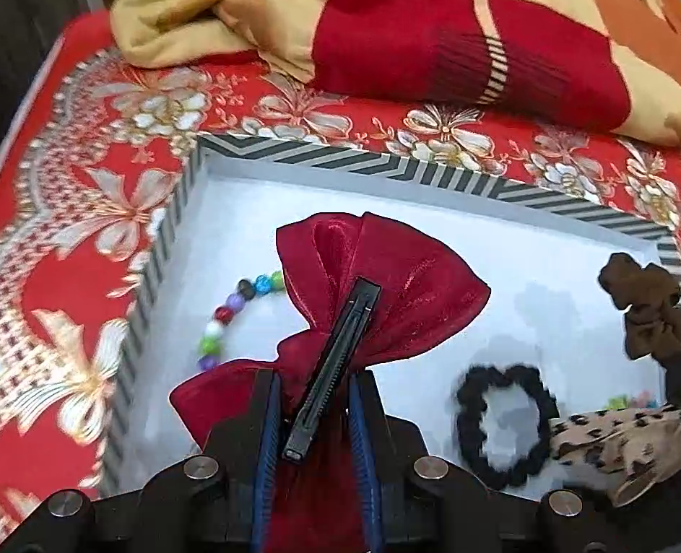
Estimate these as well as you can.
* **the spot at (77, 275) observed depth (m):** 0.223
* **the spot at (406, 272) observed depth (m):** 0.131
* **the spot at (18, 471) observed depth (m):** 0.170
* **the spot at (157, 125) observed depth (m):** 0.278
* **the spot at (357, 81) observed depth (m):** 0.300
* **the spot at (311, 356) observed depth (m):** 0.122
